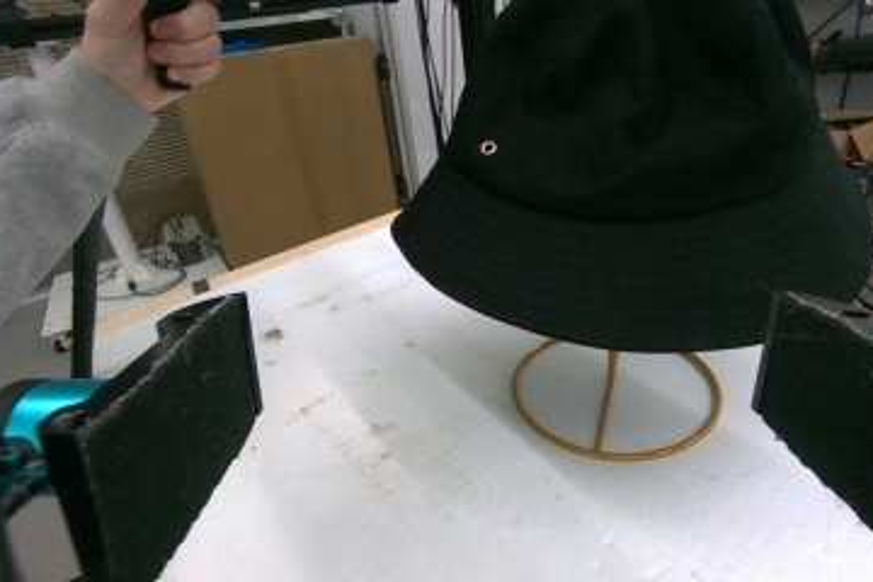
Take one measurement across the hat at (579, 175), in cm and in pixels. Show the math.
Real span ≈ 23.5 cm
Endpoints: (428, 175), (847, 175)
Apparent span = 847 - 428 = 419 px
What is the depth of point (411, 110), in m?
2.127
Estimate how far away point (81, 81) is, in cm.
37.4
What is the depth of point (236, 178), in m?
1.980
